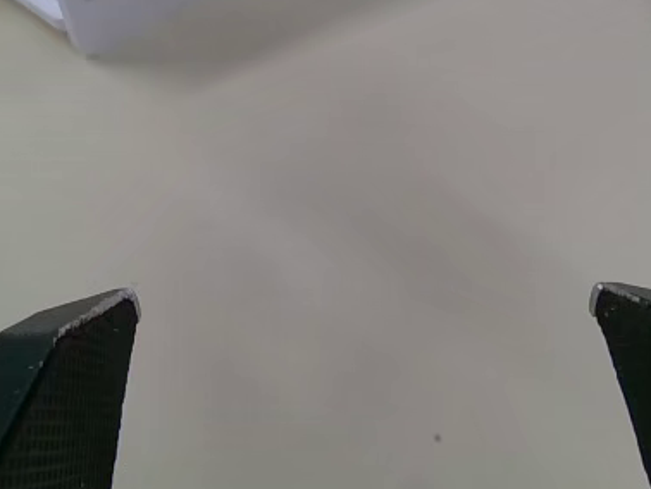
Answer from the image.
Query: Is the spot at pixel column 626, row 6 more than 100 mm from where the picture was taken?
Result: Yes
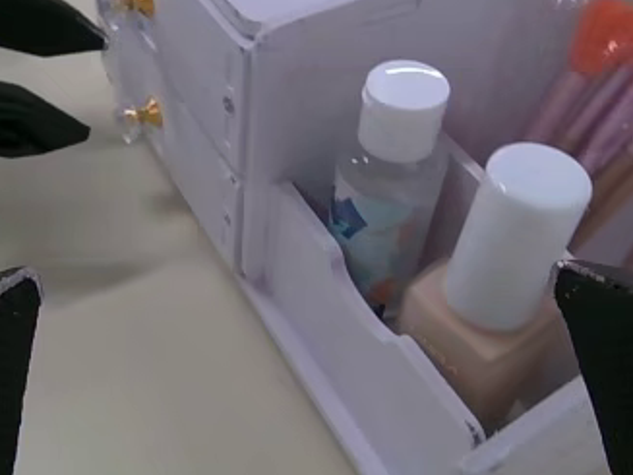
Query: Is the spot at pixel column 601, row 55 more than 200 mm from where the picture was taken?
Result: Yes
